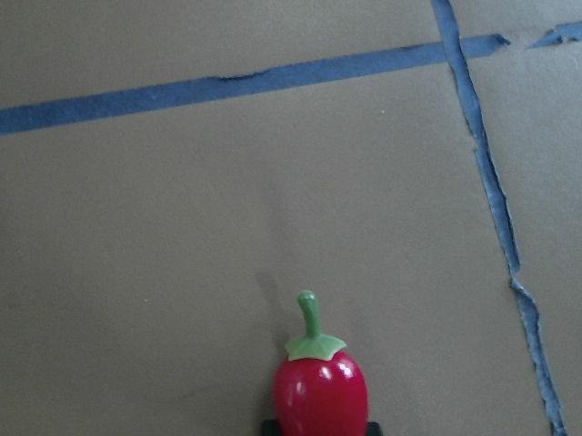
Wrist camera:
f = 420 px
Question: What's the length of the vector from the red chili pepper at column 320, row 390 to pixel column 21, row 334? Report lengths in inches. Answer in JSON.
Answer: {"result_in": 4.2}

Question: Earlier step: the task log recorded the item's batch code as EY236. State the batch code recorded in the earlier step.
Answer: The recorded batch code was EY236.

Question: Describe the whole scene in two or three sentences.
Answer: A shiny red pepper with a green cap and stem sits at the bottom of the view, on a plain brown surface. Strips of blue tape run across the top and down the right side, with torn or ragged edges in places. Small dark tips, probably the gripper's, show on either side of the pepper at the bottom edge.

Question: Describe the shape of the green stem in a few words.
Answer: Thin, slightly curved, with a rounded tip

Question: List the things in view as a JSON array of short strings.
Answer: ["red pepper with a green stem", "blue tape strips", "brown surface", "dark gripper tips"]

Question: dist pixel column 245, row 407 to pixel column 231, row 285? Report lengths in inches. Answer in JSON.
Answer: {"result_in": 1.8}

